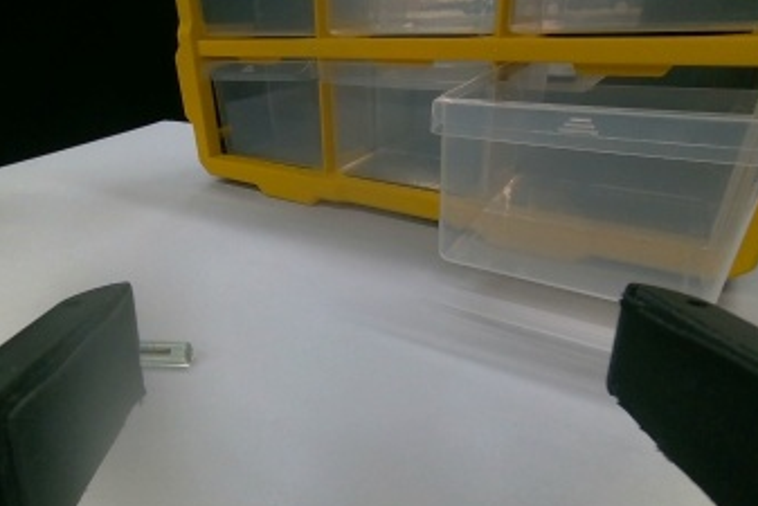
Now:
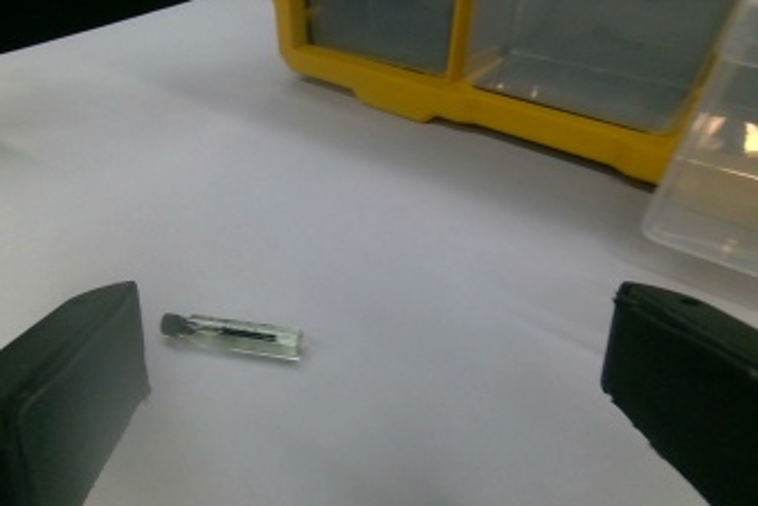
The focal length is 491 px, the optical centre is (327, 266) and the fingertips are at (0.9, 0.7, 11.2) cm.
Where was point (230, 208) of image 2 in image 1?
[151, 272]
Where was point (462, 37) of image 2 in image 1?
[331, 139]
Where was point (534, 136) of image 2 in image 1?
[390, 206]
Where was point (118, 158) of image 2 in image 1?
[61, 244]
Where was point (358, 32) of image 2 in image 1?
[265, 144]
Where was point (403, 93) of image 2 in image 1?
[294, 183]
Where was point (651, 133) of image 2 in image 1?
[467, 196]
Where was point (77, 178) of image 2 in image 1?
[25, 260]
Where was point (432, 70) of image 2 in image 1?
[315, 165]
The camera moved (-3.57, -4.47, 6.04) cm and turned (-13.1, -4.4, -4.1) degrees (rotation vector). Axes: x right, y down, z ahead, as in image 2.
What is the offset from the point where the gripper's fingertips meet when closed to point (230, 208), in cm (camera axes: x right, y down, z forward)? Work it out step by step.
Match in image 1: (151, 272)
Lens distortion: small
Corrected for the turn = (151, 272) rotated by (13.1, 4.4, 4.1) degrees = (193, 148)
Disparity in y = 148 − 208 = -60 px
Pixels from centre = 148 − 266 = -118 px
Depth = (focal length × move down − pixels from centre × move ahead) ÷ disparity = (491 × (-4.47) − (-118) × 6.04) ÷ (-60) = (-2194.77 − (-712.72)) ÷ (-60) = -1482.05 ÷ (-60) = 24.7 cm
Right of the camera = (x − centre x) × depth ÷ focal length = (230 − 327) × 24.7 ÷ 491 = -4.9 cm
Down from the camera = (y − centre y) × depth ÷ focal length = (208 − 266) × 24.7 ÷ 491 = -2.9 cm
Offset = (right, down, depth) − fingertips = (-4.9, -2.9, 24.7) − (0.9, 0.7, 11.2) = (-5.8, -3.6, 13.5) cm
Between the fingers? no
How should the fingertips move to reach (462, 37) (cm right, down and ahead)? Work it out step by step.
Match in image 1: (331, 139)
Lens distortion: small
Corrected for the turn = (331, 139) rotated by (13.1, 4.4, 4.1) degrees = (385, 11)
Disparity in x = 385 − 462 = -77 px
Pixels from centre = 385 − 327 = 58 px
Depth = (focal length × move right − pixels from centre × move ahead) ÷ disparity = (491 × (-3.57) − 58 × 6.04) ÷ (-77) = (-1752.87 − 350.32) ÷ (-77) = -2103.19 ÷ (-77) = 27.3 cm
Right of the camera ≈ 7.6 cm
Down from the camera ≈ -12.9 cm
Offset = (right, down, depth) − fingertips = (7.6, -12.9, 27.3) − (0.9, 0.7, 11.2) = (6.7, -13.6, 16.1) cm
Between the fingers? no
